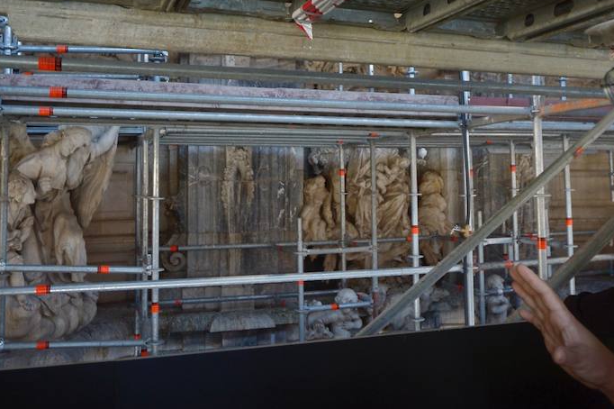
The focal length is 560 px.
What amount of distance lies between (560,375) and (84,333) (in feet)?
21.9

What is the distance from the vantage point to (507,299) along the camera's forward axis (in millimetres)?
8752

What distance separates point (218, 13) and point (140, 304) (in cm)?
506

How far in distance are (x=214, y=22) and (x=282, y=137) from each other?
4.22 meters

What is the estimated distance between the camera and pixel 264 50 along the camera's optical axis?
7.79 feet

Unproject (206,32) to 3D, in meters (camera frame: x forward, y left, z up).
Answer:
(2.27, 0.42, 0.72)

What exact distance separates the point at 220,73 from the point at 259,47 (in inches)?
19.2

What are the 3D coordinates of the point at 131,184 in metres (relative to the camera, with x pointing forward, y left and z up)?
(8.52, 2.60, 0.34)

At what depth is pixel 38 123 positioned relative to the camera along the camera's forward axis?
233 inches

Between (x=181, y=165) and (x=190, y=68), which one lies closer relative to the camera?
(x=190, y=68)

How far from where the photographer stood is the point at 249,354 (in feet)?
5.59

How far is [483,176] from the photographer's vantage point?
9.68 metres

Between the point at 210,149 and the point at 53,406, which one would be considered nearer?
the point at 53,406

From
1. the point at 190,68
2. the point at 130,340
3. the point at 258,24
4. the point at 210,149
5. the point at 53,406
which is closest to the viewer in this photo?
the point at 53,406

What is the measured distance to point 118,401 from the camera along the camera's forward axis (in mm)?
1673

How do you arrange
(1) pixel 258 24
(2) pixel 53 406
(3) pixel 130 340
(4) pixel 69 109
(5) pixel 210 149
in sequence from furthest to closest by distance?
1. (5) pixel 210 149
2. (3) pixel 130 340
3. (4) pixel 69 109
4. (1) pixel 258 24
5. (2) pixel 53 406

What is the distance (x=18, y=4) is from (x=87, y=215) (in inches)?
206

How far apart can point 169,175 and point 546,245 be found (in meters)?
5.26

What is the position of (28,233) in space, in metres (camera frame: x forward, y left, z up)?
(6.31, 3.01, -0.28)

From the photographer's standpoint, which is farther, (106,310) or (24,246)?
(106,310)

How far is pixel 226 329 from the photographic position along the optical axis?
7.85 metres

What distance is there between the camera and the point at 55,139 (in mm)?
6024

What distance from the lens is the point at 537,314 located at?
1.74 meters
